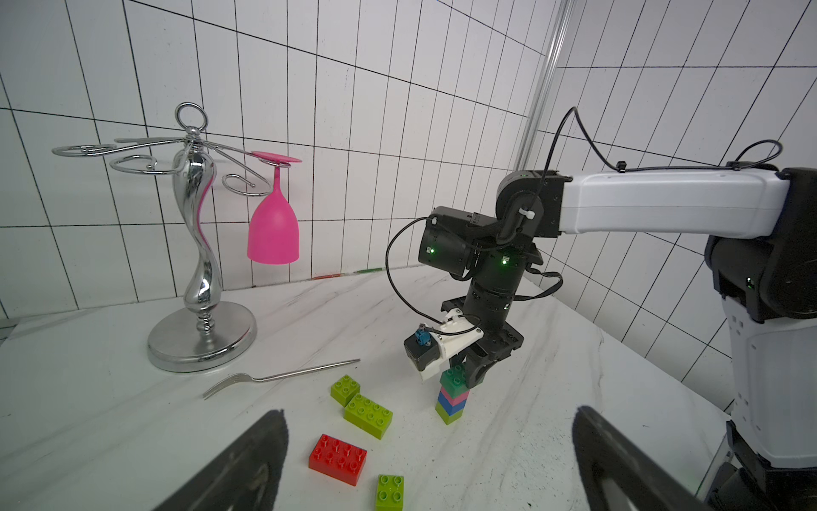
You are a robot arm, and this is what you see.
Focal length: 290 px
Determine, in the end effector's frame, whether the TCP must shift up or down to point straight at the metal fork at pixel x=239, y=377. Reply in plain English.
In gripper coordinates, pointing straight at the metal fork at pixel x=239, y=377 requires the gripper to move down.

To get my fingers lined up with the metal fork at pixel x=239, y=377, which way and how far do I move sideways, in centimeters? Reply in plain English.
The lateral shift required before the jaws line up with the metal fork at pixel x=239, y=377 is 27.4 centimeters left.

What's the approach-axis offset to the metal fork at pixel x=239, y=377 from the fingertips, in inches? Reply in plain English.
The axial distance from the jaws to the metal fork at pixel x=239, y=377 is 9.6 inches.

